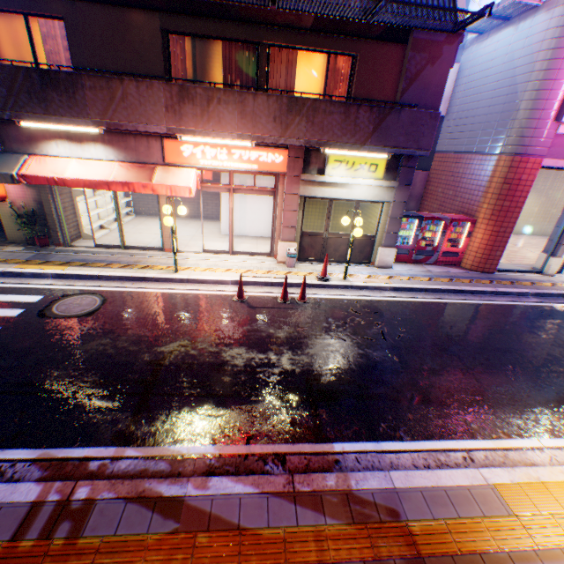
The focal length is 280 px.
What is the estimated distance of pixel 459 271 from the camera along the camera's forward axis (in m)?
11.8

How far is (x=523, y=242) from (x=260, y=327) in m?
19.1

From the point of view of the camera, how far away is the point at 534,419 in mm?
5328

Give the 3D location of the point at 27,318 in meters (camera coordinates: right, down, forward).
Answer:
(-6.23, 0.90, 6.91)

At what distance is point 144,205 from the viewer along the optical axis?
15.8 m

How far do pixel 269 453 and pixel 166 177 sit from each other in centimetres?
858

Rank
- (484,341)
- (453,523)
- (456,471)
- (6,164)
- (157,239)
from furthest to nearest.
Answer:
(157,239) > (6,164) > (484,341) > (456,471) > (453,523)

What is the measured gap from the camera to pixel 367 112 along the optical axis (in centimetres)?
826

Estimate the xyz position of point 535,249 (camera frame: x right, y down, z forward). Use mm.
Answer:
(14656, -1861, 16312)

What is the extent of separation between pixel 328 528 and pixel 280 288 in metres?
6.74

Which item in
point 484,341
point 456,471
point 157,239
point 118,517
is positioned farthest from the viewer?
point 157,239

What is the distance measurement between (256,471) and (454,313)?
7.79 metres

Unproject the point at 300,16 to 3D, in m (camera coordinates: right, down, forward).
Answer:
(0.51, -7.10, 7.54)

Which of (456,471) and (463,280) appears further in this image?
(463,280)

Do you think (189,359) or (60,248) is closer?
(189,359)

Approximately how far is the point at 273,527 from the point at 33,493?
2.95 metres

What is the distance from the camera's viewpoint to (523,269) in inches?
507

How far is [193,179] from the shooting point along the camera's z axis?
923cm

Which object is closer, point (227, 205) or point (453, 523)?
point (453, 523)

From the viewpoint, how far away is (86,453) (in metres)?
4.11

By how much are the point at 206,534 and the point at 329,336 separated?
15.7ft

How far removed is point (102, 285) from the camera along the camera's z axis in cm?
867

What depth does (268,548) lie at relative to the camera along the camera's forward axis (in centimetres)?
312
